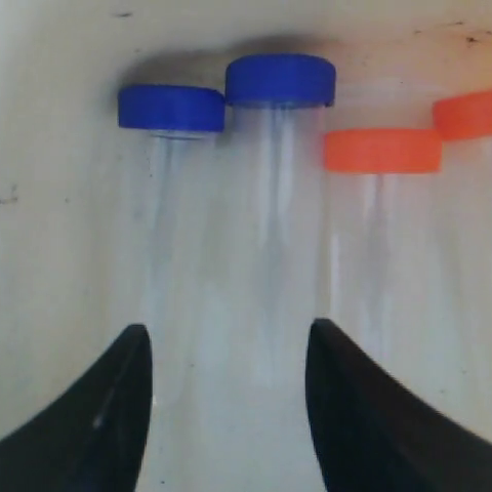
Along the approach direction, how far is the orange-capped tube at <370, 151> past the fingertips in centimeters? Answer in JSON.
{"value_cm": 5.9}
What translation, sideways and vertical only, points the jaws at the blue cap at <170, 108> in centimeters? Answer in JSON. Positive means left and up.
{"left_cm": 1.6, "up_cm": 5.2}
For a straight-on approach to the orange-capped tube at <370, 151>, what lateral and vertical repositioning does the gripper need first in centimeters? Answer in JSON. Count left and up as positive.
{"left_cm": -4.7, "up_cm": 3.7}
